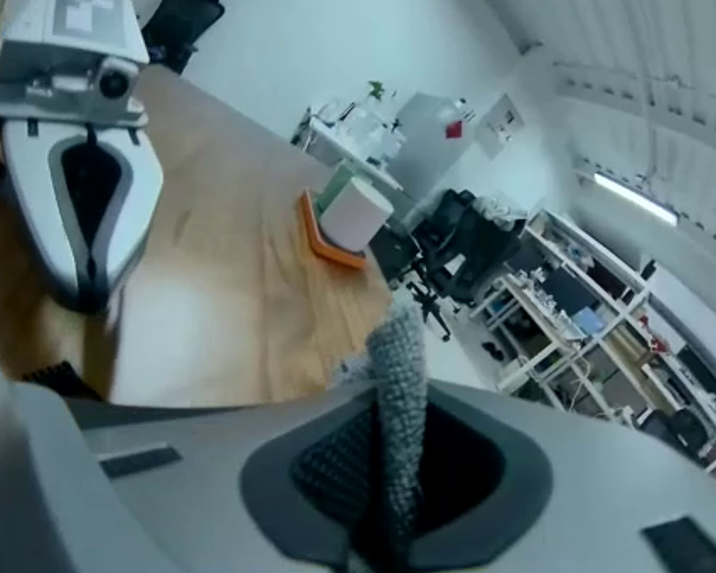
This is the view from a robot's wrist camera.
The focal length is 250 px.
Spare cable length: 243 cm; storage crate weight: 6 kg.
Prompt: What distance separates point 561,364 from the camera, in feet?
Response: 6.7 feet.

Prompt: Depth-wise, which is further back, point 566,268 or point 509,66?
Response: Point 566,268.

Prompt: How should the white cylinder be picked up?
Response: Grip it gently around its sides and lift it straight up off the orange tray.

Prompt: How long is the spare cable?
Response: 243 cm

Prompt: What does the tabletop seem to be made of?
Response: It seems to be made of light brown wood.

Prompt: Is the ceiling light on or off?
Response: The long ceiling light is on.

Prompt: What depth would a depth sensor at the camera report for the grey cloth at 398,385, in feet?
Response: 0.3 feet.

